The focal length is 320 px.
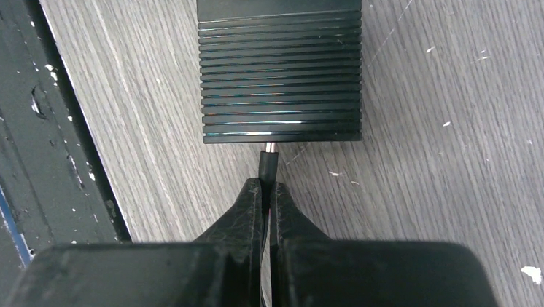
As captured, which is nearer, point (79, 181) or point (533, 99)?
point (533, 99)

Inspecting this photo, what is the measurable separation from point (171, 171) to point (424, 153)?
125 mm

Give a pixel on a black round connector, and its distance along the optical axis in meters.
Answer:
[267,164], 0.132 meters

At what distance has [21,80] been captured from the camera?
0.169 meters

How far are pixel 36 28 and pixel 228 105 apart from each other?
0.122m

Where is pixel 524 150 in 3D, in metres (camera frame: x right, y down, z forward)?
(0.114, -0.001, 0.140)

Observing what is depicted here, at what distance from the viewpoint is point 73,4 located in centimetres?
15.9

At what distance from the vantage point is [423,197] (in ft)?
0.490

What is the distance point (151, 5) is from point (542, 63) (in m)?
0.181

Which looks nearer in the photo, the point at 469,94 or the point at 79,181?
the point at 469,94

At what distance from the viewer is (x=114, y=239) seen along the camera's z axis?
17.5cm

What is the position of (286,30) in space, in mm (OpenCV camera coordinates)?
(5, -46, 117)

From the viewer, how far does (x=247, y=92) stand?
12.2 centimetres

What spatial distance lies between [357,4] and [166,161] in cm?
11.6

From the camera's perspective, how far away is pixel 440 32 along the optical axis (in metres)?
0.138

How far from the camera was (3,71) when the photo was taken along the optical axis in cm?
16.9

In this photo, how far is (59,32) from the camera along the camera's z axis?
16.2cm

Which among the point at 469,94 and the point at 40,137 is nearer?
the point at 469,94
